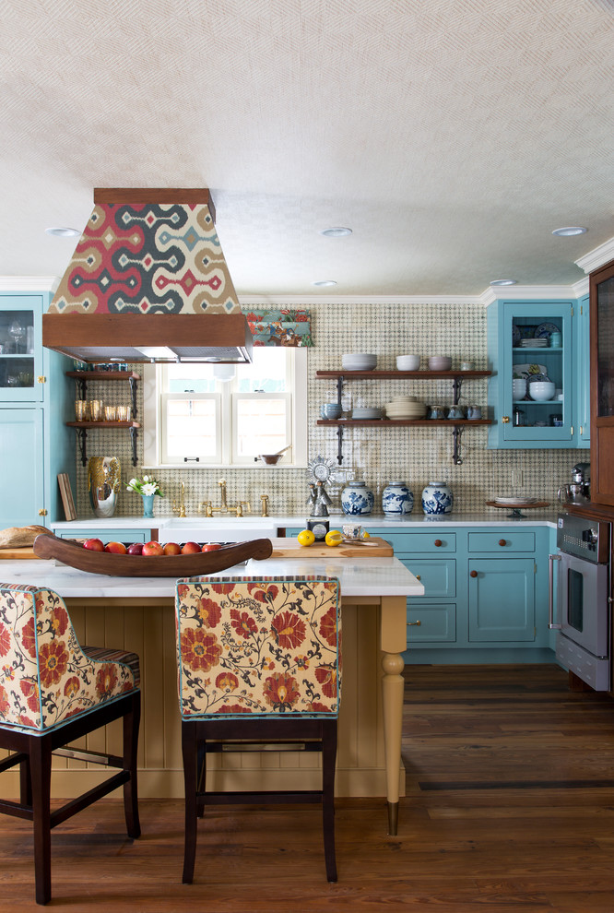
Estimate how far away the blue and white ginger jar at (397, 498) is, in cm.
485.5
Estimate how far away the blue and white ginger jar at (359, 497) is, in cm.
484.0
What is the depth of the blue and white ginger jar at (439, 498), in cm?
483.2
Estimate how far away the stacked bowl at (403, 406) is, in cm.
485.7
